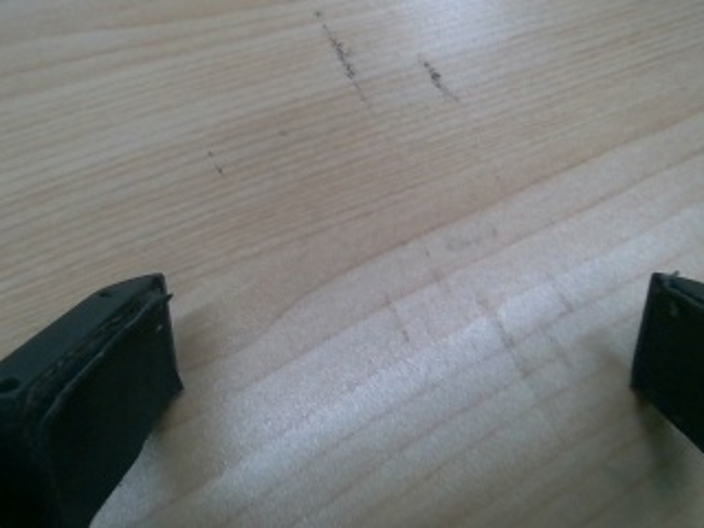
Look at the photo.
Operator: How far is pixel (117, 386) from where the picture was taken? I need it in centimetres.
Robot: Approximately 6.8 centimetres.
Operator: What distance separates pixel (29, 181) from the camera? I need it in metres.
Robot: That's 0.116 metres.
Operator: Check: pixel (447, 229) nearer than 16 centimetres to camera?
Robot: Yes
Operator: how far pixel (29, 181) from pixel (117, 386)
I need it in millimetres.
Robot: approx 76 millimetres
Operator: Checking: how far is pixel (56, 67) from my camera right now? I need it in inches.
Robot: Roughly 5.2 inches.
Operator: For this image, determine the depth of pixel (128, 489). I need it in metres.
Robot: Depth: 0.087 metres.
